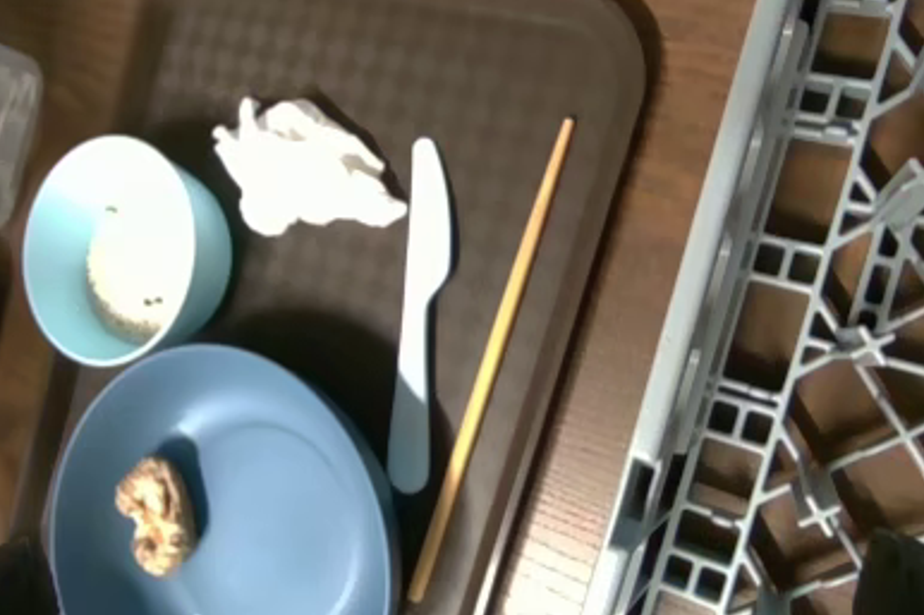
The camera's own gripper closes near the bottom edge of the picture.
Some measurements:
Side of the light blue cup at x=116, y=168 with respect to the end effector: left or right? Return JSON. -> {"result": "left"}
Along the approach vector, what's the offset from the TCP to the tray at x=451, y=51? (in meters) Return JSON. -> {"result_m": 0.329}
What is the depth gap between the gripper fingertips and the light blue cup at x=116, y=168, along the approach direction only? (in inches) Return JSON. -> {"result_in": 13.4}
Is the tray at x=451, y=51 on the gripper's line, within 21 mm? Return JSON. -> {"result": false}
